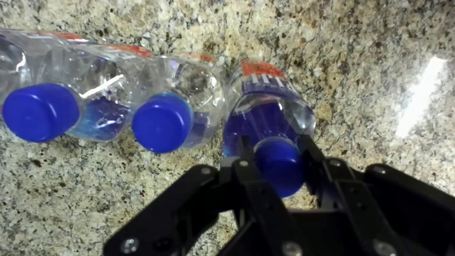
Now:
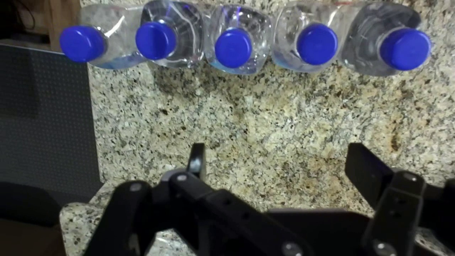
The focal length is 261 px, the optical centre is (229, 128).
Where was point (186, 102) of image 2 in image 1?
[66, 153]
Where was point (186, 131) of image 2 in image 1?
[66, 189]
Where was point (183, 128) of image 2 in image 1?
[62, 184]
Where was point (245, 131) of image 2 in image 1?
[141, 192]
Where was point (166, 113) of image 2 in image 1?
[39, 165]
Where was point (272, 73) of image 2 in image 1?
hidden
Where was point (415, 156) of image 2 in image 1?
hidden
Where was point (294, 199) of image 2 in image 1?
out of view
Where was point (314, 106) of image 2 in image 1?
hidden
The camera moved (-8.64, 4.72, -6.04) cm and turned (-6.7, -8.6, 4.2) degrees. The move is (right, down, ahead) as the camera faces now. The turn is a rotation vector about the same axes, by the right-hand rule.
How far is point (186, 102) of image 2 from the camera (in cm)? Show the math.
In image 1: (66, 153)
Lens distortion: small
Corrected for the turn = (66, 153) rotated by (6.7, 8.6, -4.2) degrees = (118, 131)
Disparity in x = 118 - 186 = -68 px
Pixels from centre = 118 - 229 = -111 px
Depth = (focal length * move right - pixels from centre * move ahead) / disparity = (261 * (-8.64) - (-111) * (-6.04)) / (-68) = (-2255.04 - 670.44) / (-68) = -2925.48 / (-68) = 43.0 cm
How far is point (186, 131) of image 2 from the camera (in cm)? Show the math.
In image 1: (66, 189)
Lens distortion: small
Corrected for the turn = (66, 189) rotated by (6.7, 8.6, -4.2) degrees = (122, 163)
Disparity in x = 122 - 186 = -64 px
Pixels from centre = 122 - 229 = -107 px
Depth = (focal length * move right - pixels from centre * move ahead) / disparity = (261 * (-8.64) - (-107) * (-6.04)) / (-64) = (-2255.04 - 646.28) / (-64) = -2901.32 / (-64) = 45.3 cm
